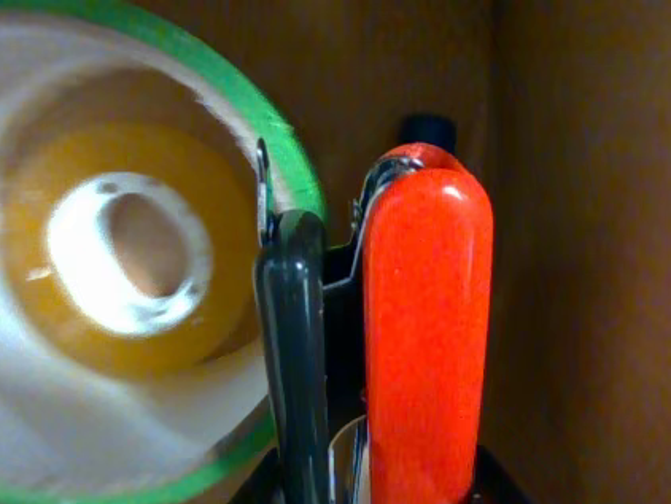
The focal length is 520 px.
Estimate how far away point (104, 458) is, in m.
0.139
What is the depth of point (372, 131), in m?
0.132
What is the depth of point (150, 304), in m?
0.141
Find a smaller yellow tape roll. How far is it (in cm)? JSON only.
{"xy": [139, 148], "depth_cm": 13.2}
